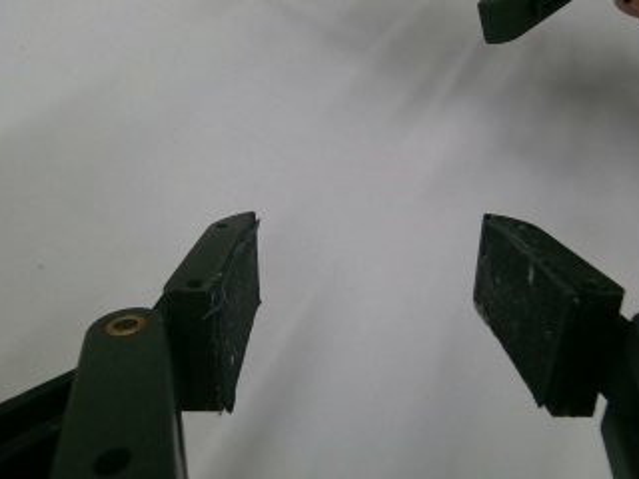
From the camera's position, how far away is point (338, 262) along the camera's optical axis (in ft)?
0.622

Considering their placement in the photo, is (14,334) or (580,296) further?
(14,334)

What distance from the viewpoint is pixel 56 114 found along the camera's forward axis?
0.197m

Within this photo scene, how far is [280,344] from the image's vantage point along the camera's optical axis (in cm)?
16.8

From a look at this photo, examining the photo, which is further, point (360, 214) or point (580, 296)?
point (360, 214)

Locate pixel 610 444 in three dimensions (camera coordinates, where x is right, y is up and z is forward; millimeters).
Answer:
(48, -34, 70)

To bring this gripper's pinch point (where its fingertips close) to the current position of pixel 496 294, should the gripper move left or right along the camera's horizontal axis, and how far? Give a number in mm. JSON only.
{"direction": "right", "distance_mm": 28}

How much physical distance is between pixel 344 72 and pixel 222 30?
0.236ft

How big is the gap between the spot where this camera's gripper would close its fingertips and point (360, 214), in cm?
9.3

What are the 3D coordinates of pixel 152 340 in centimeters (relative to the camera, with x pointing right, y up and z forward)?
(-2.5, -1.5, 6.6)

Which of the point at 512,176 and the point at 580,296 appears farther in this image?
the point at 512,176

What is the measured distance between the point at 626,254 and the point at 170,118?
24.2 cm

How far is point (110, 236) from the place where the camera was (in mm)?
175

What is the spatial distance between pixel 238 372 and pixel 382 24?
9.95 inches

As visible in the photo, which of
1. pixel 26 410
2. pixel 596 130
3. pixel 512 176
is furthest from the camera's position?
pixel 596 130

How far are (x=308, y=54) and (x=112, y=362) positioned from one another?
224mm

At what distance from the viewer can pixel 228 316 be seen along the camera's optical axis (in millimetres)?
81

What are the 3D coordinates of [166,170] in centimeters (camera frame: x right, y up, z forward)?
(-6.8, 3.1, 19.4)

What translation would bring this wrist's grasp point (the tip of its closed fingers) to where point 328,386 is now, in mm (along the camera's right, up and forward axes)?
(-8, -54, 53)

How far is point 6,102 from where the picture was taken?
0.639ft

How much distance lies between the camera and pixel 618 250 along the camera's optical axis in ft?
0.736

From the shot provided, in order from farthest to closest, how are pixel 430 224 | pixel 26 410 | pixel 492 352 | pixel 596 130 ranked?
pixel 596 130
pixel 430 224
pixel 492 352
pixel 26 410

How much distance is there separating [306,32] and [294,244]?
0.461ft

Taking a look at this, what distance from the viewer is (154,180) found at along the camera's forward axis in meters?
0.191

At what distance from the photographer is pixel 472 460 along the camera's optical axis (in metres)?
0.162

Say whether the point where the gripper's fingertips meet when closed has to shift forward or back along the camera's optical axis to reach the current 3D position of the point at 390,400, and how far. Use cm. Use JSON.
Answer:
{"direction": "forward", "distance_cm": 5.5}

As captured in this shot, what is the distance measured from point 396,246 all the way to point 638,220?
0.485 feet
